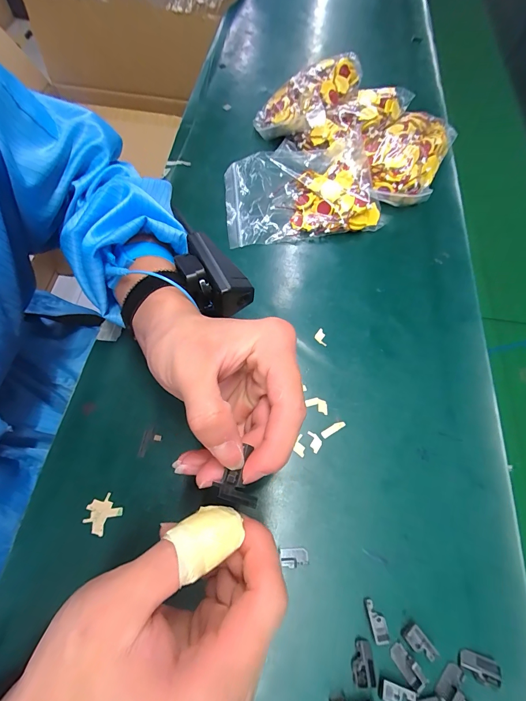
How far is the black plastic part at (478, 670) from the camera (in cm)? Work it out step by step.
Endpoints: (458, 660), (501, 677)
Physical size: about 2.9 cm
Size in the image = sqrt((501 - 458)^2 + (677 - 660)^2) = 46 px
Focal length: about 330 px
Depth = focal length * physical size / size in the image = 330 * 2.9 / 46 = 20.8 cm
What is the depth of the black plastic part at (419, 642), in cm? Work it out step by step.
Endpoints: (405, 625), (434, 661)
Physical size: about 2.9 cm
Size in the image = sqrt((434 - 405)^2 + (661 - 625)^2) = 46 px
Depth = focal length * physical size / size in the image = 330 * 2.9 / 46 = 20.8 cm
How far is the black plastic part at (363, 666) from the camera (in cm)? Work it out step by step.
Endpoints: (358, 637), (365, 689)
Physical size: about 3.3 cm
Size in the image = sqrt((365 - 358)^2 + (689 - 637)^2) = 52 px
Depth = focal length * physical size / size in the image = 330 * 3.3 / 52 = 20.9 cm
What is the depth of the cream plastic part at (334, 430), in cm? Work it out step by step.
Endpoints: (321, 436), (344, 422)
Physical size: about 2.2 cm
Size in the image = sqrt((344 - 321)^2 + (436 - 422)^2) = 27 px
Depth = focal length * physical size / size in the image = 330 * 2.2 / 27 = 26.9 cm
